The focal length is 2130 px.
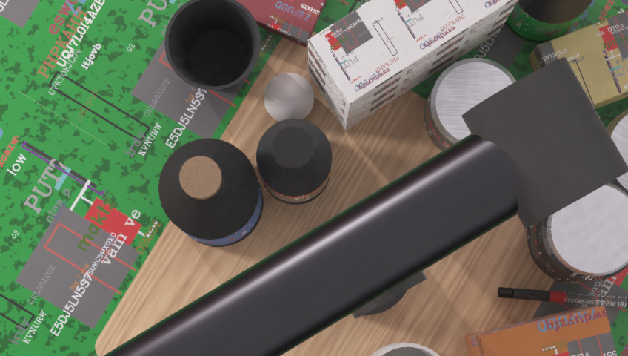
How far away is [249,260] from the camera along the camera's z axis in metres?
1.81

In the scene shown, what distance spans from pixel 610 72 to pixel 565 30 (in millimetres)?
60

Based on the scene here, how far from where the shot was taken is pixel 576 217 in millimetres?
1670

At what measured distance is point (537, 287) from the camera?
1810mm

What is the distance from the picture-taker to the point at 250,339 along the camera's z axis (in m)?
1.11

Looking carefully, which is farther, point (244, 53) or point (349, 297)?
point (244, 53)

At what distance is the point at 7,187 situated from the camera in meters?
1.82

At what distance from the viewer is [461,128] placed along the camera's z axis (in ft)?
5.61

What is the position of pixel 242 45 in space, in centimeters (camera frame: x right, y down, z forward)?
(-6.1, -11.3, 182.1)

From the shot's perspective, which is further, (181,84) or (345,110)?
(181,84)

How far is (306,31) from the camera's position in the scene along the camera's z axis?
5.889 ft

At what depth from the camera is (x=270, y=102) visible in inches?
70.28

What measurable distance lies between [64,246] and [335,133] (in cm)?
25.0

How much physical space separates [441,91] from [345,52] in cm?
13.3

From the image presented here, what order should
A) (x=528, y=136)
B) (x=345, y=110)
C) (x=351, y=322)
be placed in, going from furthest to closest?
(x=351, y=322) → (x=345, y=110) → (x=528, y=136)

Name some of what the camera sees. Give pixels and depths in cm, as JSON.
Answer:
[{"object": "jar", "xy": [583, 238], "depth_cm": 166.9}]

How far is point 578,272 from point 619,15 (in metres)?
0.23

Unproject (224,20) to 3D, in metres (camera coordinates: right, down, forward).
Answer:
(-0.075, -0.132, 1.787)
